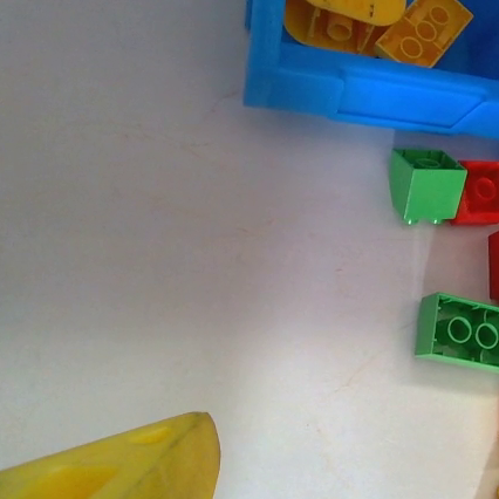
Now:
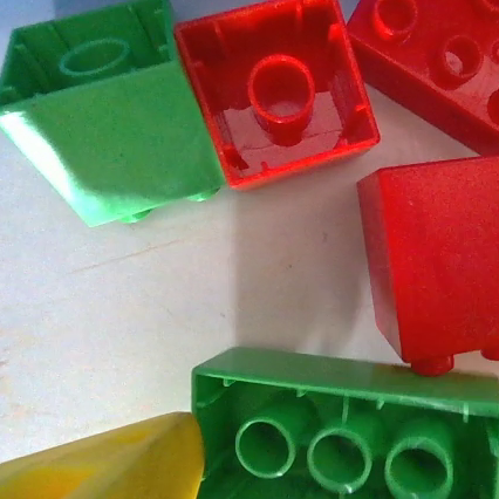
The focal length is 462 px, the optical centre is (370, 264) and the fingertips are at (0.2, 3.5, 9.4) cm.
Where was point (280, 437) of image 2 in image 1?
[464, 326]
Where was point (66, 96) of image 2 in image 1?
[426, 172]
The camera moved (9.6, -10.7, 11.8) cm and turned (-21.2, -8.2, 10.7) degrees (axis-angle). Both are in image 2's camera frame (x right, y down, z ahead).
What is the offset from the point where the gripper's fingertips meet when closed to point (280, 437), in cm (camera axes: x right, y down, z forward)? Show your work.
Same point in image 1: (464, 326)
Lens distortion: small
Without the rotation = (464, 326) rotated by (21.2, 8.2, -10.7) degrees = (533, 125)
Disparity in y = 125 - 437 = -312 px
Pixels from centre = 125 - 264 = -139 px
Depth = (focal length × move down - pixels from centre × move ahead) / disparity = (462 × (-10.7) - (-139) × 11.8) / (-312) = (-4943.4 - (-1640.2)) / (-312) = -3303.2 / (-312) = 10.6 cm
Right of the camera = (x - centre x) × depth / focal length = (280 - 370) × 10.6 / 462 = -2.1 cm
Down from the camera = (y - centre y) × depth / focal length = (437 - 264) × 10.6 / 462 = 4.0 cm
Offset = (right, down, depth) - fingertips = (-2.1, 4.0, 10.6) - (0.2, 3.5, 9.4) = (-2.3, 0.5, 1.2) cm
Between the fingers? maybe
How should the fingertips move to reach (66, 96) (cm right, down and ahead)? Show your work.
Same point in image 1: (426, 172)
Lens distortion: small
Without the rotation = (426, 172) rotated by (21.2, 8.2, -10.7) degrees = (471, -54)
Disparity in x = 471 - 66 = 405 px
Pixels from centre = 471 - 370 = 101 px
Depth = (focal length × move right - pixels from centre × move ahead) / disparity = (462 × 9.6 - 101 × 11.8) / 405 = (4435.2 - 1191.8) / 405 = 3243.4 / 405 = 8.0 cm
Right of the camera = (x - centre x) × depth / focal length = (66 - 370) × 8.0 / 462 = -5.3 cm
Down from the camera = (y - centre y) × depth / focal length = (96 - 264) × 8.0 / 462 = -2.9 cm
Offset = (right, down, depth) - fingertips = (-5.3, -2.9, 8.0) - (0.2, 3.5, 9.4) = (-5.5, -6.4, -1.4) cm
Between the fingers? no
